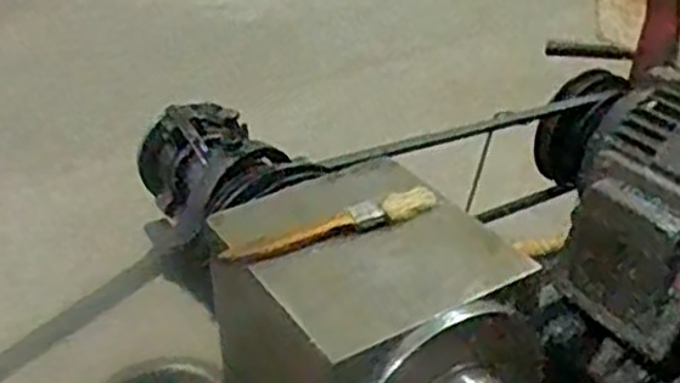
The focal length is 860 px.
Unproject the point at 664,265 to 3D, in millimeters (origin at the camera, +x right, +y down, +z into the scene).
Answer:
(252, 57, 668)

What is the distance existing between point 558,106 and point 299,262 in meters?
0.412

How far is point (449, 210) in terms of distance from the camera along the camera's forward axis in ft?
1.943

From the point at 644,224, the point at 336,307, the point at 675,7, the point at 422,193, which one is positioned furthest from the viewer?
the point at 675,7

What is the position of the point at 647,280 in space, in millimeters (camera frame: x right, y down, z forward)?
(242, 70, 679)

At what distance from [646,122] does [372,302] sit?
0.370 meters

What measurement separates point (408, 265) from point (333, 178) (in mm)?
122

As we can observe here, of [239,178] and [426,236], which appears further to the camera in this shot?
[239,178]

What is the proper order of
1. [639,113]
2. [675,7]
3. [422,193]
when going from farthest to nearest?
[675,7], [639,113], [422,193]

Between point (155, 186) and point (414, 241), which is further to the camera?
point (155, 186)

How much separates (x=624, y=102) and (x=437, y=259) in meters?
0.359

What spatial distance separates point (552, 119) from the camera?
0.866 metres

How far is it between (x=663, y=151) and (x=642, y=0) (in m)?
0.377

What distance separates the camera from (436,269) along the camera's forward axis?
0.540 meters

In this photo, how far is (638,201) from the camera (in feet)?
2.209

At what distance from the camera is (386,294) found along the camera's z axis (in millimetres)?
527

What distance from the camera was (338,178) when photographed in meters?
0.635

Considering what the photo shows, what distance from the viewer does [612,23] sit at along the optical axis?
1102mm

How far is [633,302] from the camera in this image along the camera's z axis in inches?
27.18

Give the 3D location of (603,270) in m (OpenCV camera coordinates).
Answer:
(0.216, 0.065, 0.705)

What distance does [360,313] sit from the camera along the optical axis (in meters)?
0.522

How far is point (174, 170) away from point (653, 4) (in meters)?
0.596
